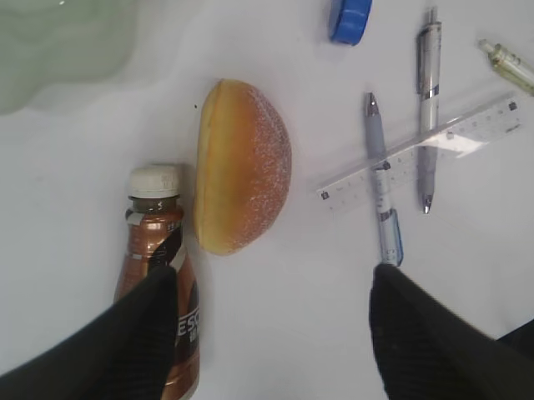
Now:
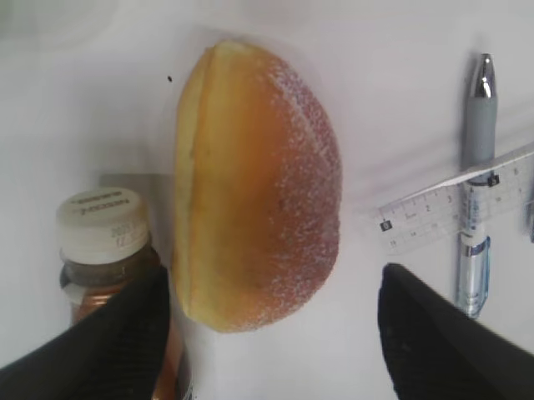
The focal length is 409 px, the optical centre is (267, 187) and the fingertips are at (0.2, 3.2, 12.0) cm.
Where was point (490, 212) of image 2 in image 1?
[389, 187]
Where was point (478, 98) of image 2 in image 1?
[370, 116]
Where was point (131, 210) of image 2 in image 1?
[172, 169]
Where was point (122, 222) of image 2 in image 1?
[167, 173]
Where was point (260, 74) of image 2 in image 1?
[244, 90]
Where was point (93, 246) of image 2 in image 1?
[150, 186]
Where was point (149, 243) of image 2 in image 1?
[178, 197]
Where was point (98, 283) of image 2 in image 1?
[150, 211]
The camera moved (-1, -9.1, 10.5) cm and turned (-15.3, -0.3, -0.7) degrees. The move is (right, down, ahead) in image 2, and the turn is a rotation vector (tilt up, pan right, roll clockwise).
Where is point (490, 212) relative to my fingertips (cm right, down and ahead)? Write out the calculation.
Same point in image 1: (389, 187)
Lens distortion: small
With the camera's turn undone = (389, 187) rotated by (15.3, 0.3, 0.7) degrees = (396, 77)
Disparity in y = 77 - 212 = -135 px
Pixels from centre = 77 - 187 = -110 px
Depth = (focal length * move down - pixels from centre * move ahead) / disparity = (409 * (-9.1) - (-110) * 10.5) / (-135) = (-3721.9 - (-1155)) / (-135) = -2566.9 / (-135) = 19.0 cm
Right of the camera: about 10.2 cm
Down from the camera: about 1.1 cm
From the fingertips = (right, down, depth) - fingertips = (10.2, 1.1, 19.0) - (0.2, 3.2, 12.0) = (10.0, -2.1, 7.0) cm
If I closed now, would that point be between the fingertips? no
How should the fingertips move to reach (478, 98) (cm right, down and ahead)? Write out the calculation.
Same point in image 1: (370, 116)
Lens distortion: small
With the camera's turn undone = (370, 116) rotated by (15.3, 0.3, 0.7) degrees = (383, -4)
Disparity in y = -4 - 98 = -102 px
Pixels from centre = -4 - 187 = -191 px
Depth = (focal length * move down - pixels from centre * move ahead) / disparity = (409 * (-9.1) - (-191) * 10.5) / (-102) = (-3721.9 - (-2005.5)) / (-102) = -1716.4 / (-102) = 16.8 cm
Right of the camera: about 8.5 cm
Down from the camera: about -3.6 cm
From the fingertips = (right, down, depth) - fingertips = (8.5, -3.6, 16.8) - (0.2, 3.2, 12.0) = (8.3, -6.8, 4.8) cm
If I closed now, would that point be between the fingertips? no
